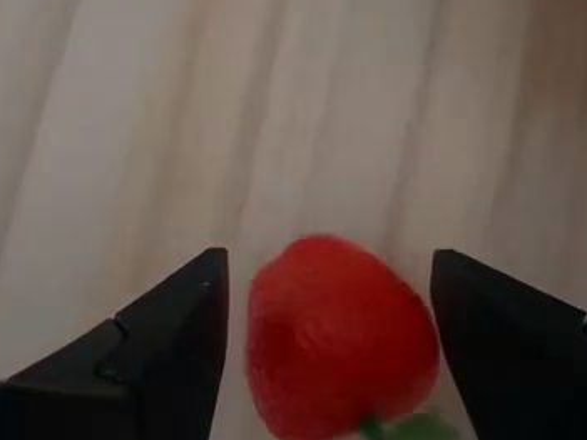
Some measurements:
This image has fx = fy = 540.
The sideways correction needed to align the end effector with the green stem at (370, 427) is 0.3 inches right.
In its own frame, the gripper should go toward the red strawberry at (343, 343) by 0.1 inches right and 0.4 inches down.
In the eye-in-hand camera, the up/down gap between the gripper's aim and the green stem at (370, 427) is 1.0 inches down.
In camera coordinates, the green stem at (370, 427) has a depth of 4.2 inches.
